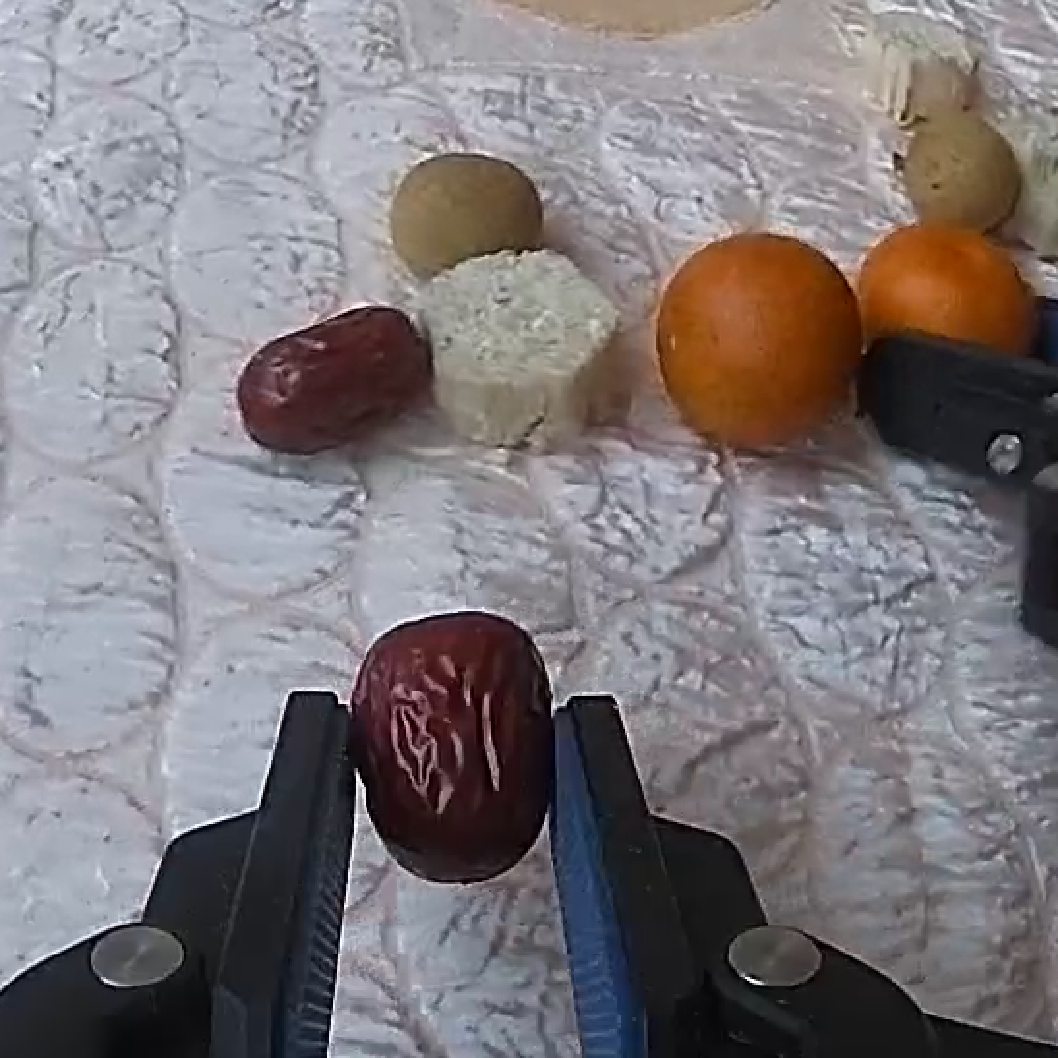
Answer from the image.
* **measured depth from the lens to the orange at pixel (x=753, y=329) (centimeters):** 16.6
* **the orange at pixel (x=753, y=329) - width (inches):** 1.2
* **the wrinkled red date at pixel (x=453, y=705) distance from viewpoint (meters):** 0.117
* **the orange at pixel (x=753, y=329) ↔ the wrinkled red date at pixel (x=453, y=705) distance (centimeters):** 7.8
